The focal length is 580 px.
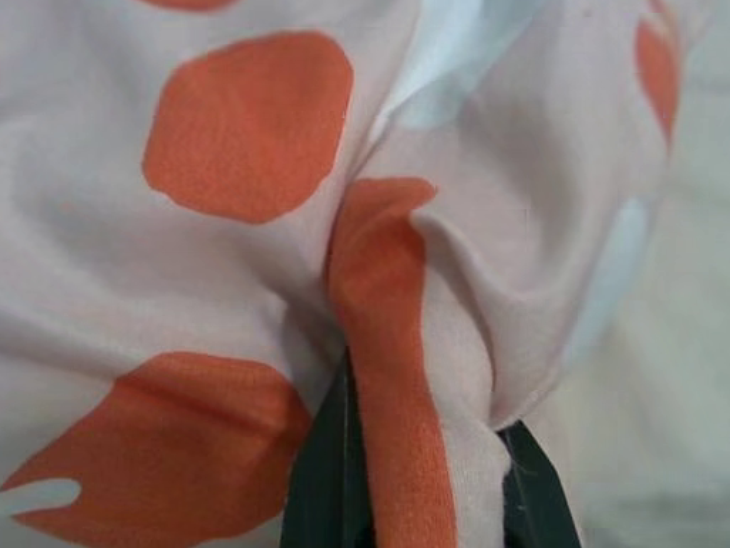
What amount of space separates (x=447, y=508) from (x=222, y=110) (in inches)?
2.89

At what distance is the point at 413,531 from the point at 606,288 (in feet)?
0.16

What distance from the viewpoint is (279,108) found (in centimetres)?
10.1

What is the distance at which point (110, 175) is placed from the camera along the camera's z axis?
0.299 ft

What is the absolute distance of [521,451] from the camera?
0.234 feet

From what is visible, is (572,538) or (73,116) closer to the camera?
(572,538)

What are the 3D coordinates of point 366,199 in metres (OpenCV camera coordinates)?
(0.000, -0.012, 0.091)

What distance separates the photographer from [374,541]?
0.210 feet

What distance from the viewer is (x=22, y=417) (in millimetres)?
89

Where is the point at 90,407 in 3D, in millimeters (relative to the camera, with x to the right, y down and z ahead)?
(-45, 22, 92)

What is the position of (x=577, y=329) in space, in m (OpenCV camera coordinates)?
(0.029, 0.008, 0.080)

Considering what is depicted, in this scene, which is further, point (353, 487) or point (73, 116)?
point (73, 116)

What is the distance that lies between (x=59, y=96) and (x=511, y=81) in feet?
0.26

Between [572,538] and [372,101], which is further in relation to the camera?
[372,101]

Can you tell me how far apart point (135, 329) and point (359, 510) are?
48 millimetres

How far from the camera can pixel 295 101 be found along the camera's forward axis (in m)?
0.10

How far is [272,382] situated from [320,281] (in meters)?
0.02

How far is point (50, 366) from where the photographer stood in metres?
0.09

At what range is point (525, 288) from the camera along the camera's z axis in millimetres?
75

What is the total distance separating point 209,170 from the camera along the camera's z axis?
9.2 centimetres
